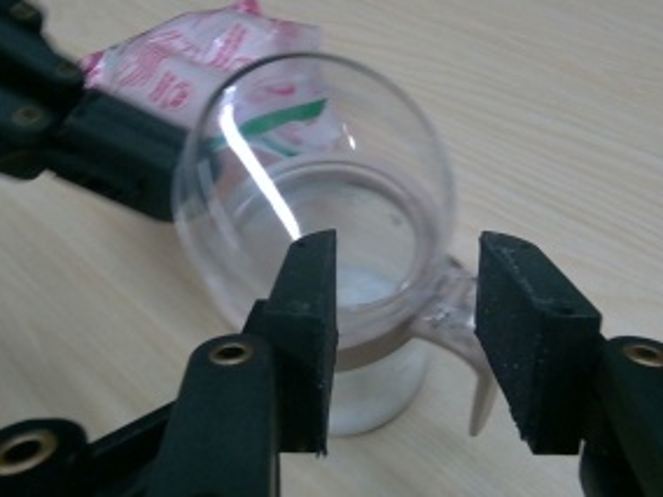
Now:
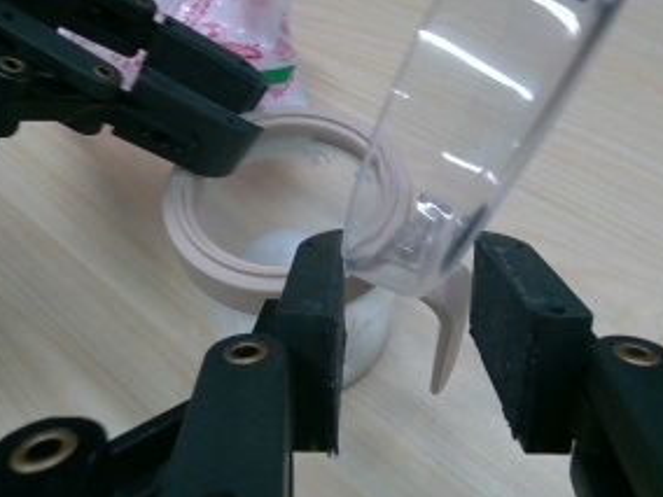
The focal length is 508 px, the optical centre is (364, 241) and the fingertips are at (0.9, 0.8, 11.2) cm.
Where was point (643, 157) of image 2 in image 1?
out of view
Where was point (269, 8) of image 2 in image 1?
[300, 39]
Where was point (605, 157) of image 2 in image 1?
[648, 175]
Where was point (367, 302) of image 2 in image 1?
[401, 353]
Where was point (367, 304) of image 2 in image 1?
[401, 355]
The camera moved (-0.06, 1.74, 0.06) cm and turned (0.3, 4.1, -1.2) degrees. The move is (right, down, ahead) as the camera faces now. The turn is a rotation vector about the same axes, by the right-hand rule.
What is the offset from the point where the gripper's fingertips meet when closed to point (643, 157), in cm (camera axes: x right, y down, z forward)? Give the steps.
Match in image 1: out of view, so can't triangulate
Depth by eye ≈ 31.3 cm
Right of the camera = (x − centre x) × depth / focal length = (643 − 364) × 31.3 / 508 = 17.2 cm
Down from the camera = (y − centre y) × depth / focal length = (157 − 241) × 31.3 / 508 = -5.2 cm
Offset = (right, down, depth) − fingertips = (17.2, -5.2, 31.3) − (0.9, 0.8, 11.2) = (16.3, -6.0, 20.1) cm
Between the fingers? no
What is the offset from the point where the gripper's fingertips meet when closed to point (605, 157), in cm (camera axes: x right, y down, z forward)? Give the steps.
Match in image 1: (648, 175)
Lens distortion: small
Corrected for the turn = (648, 175) rotated by (-0.3, -4.1, 1.2) degrees = (603, 185)
Shift in y = 185 − 157 = 28 px
Pixels from centre = 185 − 241 = -56 px
Depth = (focal length × move down − pixels from centre × move ahead) / shift = (508 × 1.74 − (-56) × 0.06) / 28 = (883.92 − (-3.36)) / 28 = 887.28 / 28 = 31.7 cm
Right of the camera ≈ 15.2 cm
Down from the camera ≈ -5.3 cm
Offset = (right, down, depth) − fingertips = (15.2, -5.3, 31.7) − (0.9, 0.8, 11.2) = (14.3, -6.1, 20.5) cm
Between the fingers? no
